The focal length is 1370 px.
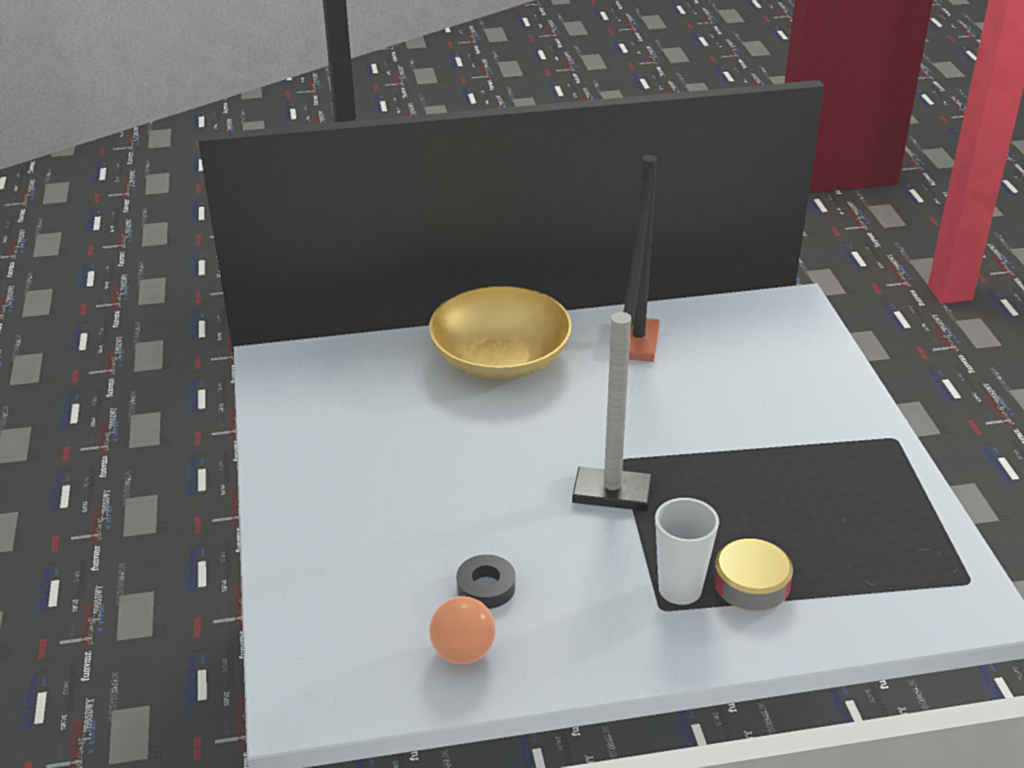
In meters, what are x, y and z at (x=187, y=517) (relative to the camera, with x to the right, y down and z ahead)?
(-0.597, 0.246, 2.514)

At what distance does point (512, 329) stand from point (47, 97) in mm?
2143

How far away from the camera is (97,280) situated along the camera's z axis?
123.91 inches

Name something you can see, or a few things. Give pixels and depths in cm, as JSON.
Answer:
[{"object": "can", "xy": [753, 574], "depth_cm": 150.0}, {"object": "ball", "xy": [462, 630], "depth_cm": 140.4}]

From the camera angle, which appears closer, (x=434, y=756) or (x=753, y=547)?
(x=753, y=547)

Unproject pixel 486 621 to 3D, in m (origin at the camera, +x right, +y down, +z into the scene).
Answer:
(-0.026, 0.247, 1.419)

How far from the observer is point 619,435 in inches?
62.58

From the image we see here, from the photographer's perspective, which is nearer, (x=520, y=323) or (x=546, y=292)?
(x=520, y=323)

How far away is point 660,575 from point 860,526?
0.272 metres

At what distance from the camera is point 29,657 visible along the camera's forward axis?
7.380 feet

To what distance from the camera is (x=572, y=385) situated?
1830 mm

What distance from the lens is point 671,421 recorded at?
1768 mm

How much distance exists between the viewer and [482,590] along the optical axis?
1506 mm

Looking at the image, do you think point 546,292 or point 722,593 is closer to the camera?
point 722,593

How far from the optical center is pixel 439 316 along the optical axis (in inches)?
74.09

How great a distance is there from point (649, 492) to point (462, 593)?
273 millimetres

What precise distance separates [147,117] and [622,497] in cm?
257.4

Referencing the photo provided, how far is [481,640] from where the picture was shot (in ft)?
4.629
